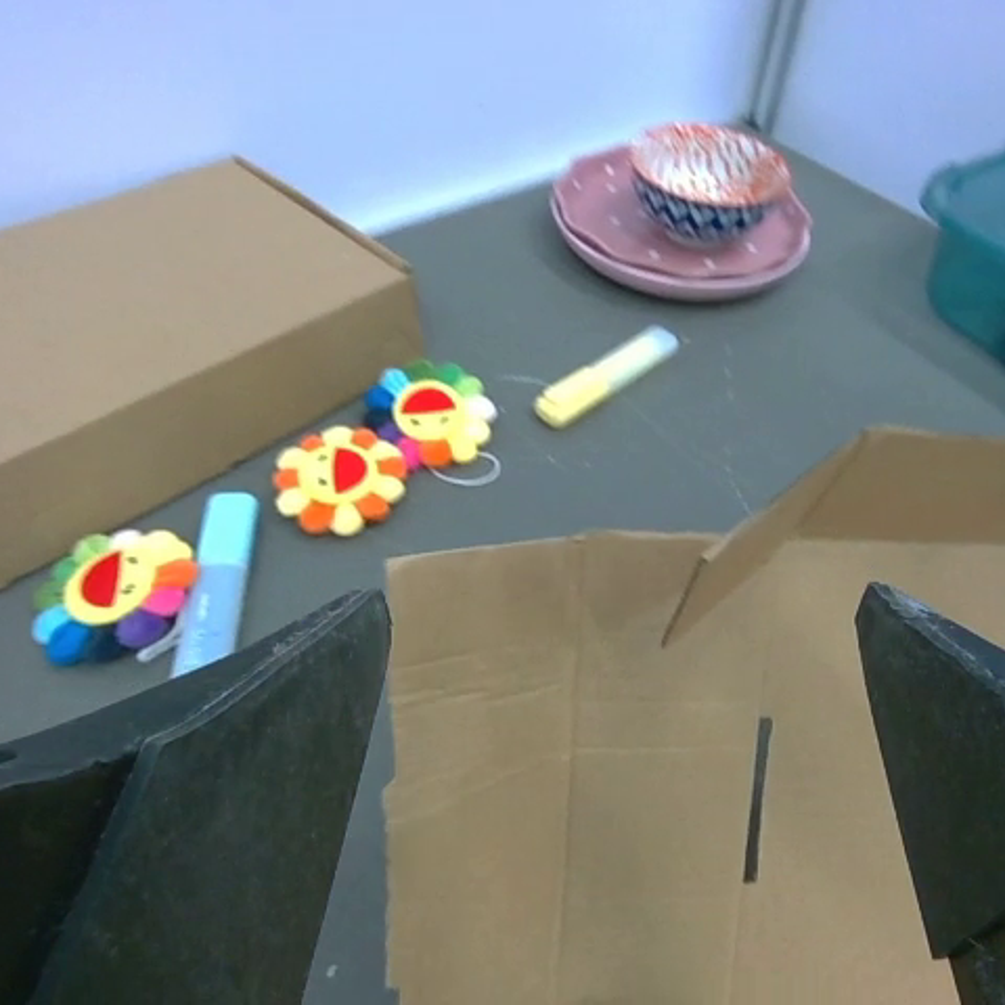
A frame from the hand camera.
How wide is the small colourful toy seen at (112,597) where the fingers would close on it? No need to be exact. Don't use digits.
Seven centimetres.
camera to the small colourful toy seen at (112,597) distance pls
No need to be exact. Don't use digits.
Thirty-six centimetres.
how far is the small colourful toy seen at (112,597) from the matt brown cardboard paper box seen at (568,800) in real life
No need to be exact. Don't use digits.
Twenty-four centimetres.
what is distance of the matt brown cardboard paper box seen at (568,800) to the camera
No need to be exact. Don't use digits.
Twenty-five centimetres.
